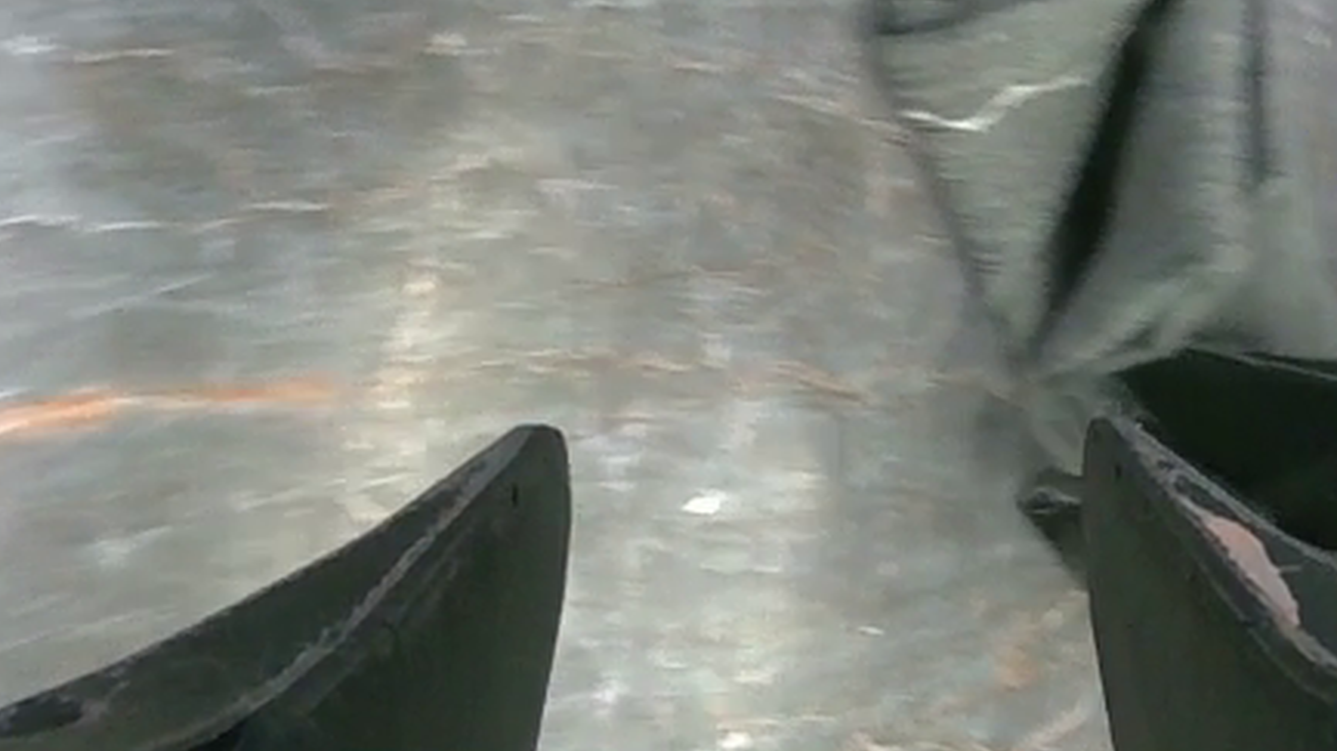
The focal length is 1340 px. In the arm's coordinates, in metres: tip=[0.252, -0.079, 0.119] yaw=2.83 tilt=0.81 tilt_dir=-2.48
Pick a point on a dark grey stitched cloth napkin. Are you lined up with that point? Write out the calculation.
Dark grey stitched cloth napkin: pixel (1072, 47)
Spot straight below the gripper: (507, 262)
Gap right in the picture ≈ 0.130 m
Gap up in the picture ≈ 0.034 m
Picture right, in the arm's axes = (cos(yaw), sin(yaw)) = (cos(2.83), sin(2.83)) = (-0.952, 0.307)
Picture up, in the arm's axes = (-sin(yaw), cos(yaw)) = (-0.307, -0.952)
Move = gap right * picture right + gap up * picture up = 0.130 * (-0.952, 0.307) + 0.034 * (-0.307, -0.952) = (-0.134, 0.008) m
New position = tip + move = (0.252, -0.079) + (-0.134, 0.008) = (0.118, -0.071) m
Distance to move = sqrt((-0.134)^2 + 0.008^2) = 0.134 m
Lined up (within 0.02 m)? 0.134 >= 0.02, so no
